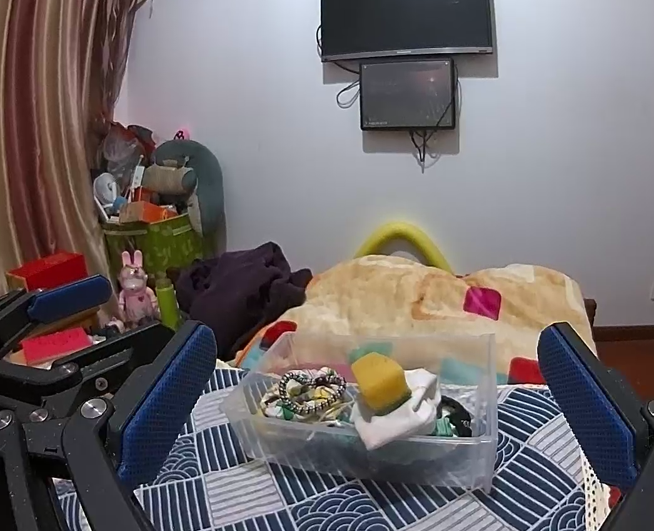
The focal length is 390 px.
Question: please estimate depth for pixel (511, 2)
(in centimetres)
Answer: The distance between the lens and pixel (511, 2) is 118.7 cm.

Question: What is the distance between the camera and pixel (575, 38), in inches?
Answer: Along the camera's viewing axis, pixel (575, 38) is 44.8 in out.

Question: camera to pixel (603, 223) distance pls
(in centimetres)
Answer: Pixel (603, 223) has a depth from the camera of 134.3 cm.

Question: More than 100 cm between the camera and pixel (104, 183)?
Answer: yes

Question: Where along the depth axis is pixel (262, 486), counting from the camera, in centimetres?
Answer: Pixel (262, 486) has a depth from the camera of 33.6 cm.

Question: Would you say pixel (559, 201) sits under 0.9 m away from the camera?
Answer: no

